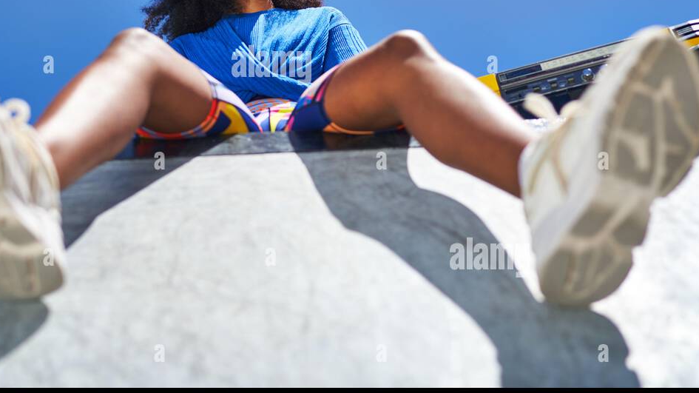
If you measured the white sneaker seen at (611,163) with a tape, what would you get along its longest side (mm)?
257 mm
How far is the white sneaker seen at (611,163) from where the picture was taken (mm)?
606 mm
